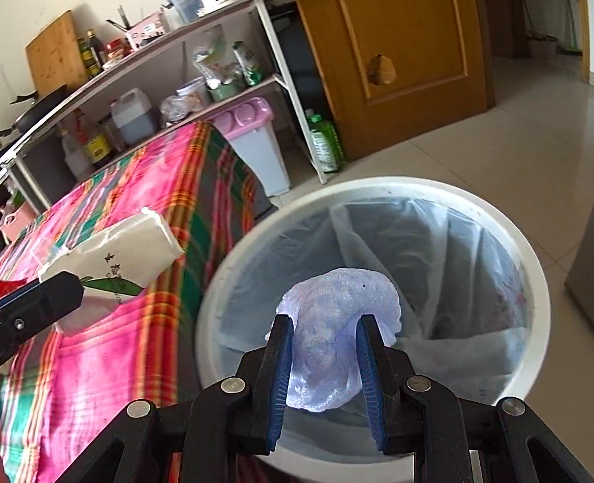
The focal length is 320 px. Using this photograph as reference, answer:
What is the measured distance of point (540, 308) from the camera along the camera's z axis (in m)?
0.138

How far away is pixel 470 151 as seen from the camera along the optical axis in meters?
1.039

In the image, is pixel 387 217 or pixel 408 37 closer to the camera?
pixel 387 217

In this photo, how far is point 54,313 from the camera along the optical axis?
0.368 feet

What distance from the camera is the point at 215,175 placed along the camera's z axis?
416mm

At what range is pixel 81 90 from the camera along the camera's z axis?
0.725m

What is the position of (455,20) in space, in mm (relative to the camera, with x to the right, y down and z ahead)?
(621, -913, 925)

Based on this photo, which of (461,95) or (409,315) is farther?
(461,95)

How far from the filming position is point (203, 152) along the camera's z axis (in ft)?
1.340

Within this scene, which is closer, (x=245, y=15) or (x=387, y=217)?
(x=387, y=217)

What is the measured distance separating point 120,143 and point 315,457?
4.595ft

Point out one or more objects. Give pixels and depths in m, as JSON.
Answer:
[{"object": "bin", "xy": [522, 240], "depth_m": 0.174}]

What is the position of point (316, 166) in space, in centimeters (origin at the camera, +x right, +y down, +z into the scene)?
(7.1, -27.6, 113.4)

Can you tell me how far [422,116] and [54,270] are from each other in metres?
1.337

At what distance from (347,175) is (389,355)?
3.683 ft

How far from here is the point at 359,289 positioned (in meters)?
0.118

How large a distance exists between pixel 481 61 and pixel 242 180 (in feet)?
4.105

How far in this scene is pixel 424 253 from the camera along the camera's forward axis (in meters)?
0.287
